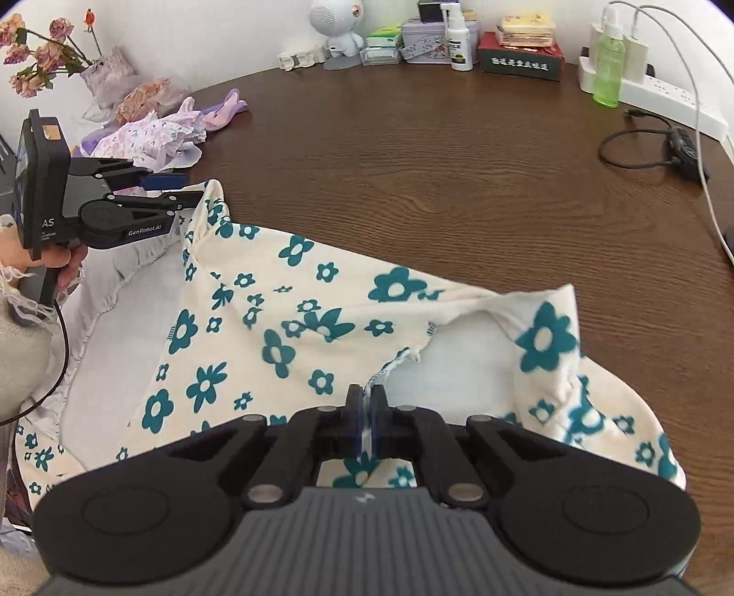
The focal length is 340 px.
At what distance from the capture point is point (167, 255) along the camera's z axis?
0.28m

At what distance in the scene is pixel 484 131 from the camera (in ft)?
0.88

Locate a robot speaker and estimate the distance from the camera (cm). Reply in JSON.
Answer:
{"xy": [338, 24], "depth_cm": 36.4}

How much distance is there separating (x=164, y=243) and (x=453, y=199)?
258 mm

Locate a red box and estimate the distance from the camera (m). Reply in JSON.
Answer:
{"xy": [520, 56], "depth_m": 0.298}

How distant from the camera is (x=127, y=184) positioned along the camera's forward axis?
0.830 ft

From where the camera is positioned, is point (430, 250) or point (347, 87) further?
point (347, 87)

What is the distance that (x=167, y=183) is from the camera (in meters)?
0.29

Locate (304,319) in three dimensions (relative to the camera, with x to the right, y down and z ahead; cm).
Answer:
(-3.7, 0.5, 19.8)

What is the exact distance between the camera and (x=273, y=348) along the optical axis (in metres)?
0.20

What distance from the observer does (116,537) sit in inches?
1.36

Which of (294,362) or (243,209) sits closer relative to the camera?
(294,362)

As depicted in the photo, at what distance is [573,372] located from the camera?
121 millimetres

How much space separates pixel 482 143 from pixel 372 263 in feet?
0.52

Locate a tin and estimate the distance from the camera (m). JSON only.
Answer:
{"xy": [423, 38], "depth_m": 0.344}

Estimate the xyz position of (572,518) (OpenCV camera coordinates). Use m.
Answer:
(0.035, 0.035, 0.043)

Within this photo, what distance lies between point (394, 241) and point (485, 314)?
8.2 centimetres

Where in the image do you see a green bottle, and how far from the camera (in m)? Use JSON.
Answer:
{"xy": [608, 68], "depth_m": 0.231}

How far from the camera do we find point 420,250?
0.713 ft

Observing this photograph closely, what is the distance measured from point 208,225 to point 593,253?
0.30 metres
